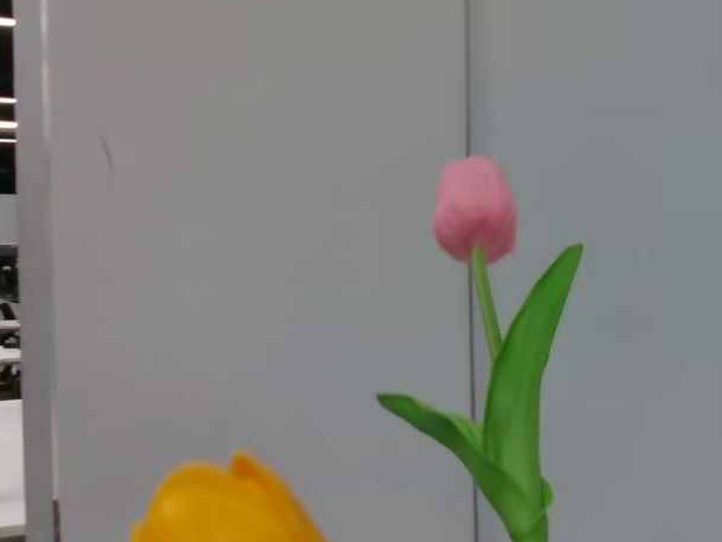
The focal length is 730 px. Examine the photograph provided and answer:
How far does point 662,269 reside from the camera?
0.517m

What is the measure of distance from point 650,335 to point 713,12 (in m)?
0.220

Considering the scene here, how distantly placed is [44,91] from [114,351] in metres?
0.214

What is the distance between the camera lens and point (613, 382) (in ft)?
1.819

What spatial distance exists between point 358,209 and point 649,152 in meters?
0.241

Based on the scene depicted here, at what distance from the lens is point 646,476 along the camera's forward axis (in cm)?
53.2

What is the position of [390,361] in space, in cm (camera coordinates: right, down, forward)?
(2.6, 8.1, 65.9)

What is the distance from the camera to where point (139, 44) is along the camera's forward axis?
592 millimetres

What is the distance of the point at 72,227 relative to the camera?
57.9cm

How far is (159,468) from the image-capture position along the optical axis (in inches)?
23.67

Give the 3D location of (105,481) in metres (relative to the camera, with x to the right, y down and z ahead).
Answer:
(-0.205, 0.169, 0.589)

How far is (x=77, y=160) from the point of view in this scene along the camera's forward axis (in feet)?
1.900

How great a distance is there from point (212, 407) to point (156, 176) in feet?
0.649

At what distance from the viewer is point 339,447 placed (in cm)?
64.6

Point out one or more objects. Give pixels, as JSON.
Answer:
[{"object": "pink tulip", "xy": [474, 209]}]

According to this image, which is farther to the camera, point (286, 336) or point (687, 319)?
point (286, 336)
